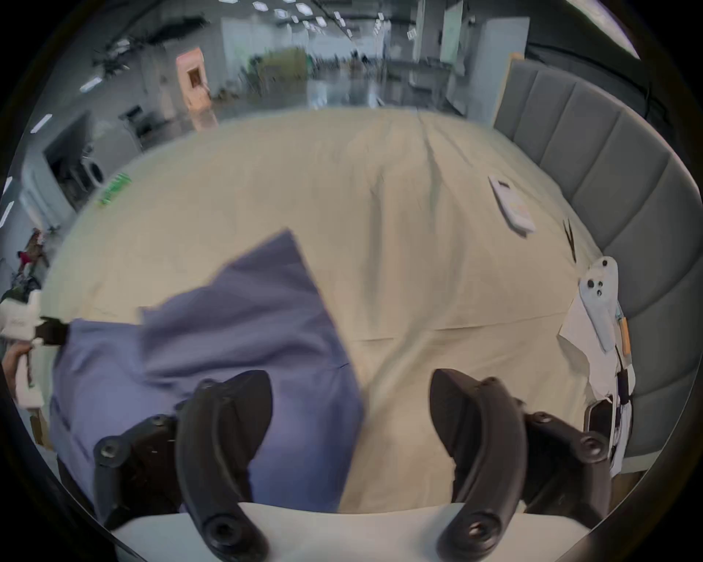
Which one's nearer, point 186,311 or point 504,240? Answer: Point 186,311, I think.
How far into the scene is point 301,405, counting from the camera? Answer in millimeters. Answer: Somewhere near 127 mm.
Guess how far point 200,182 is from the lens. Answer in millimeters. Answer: Approximately 257 mm.
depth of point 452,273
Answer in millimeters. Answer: Approximately 187 mm.
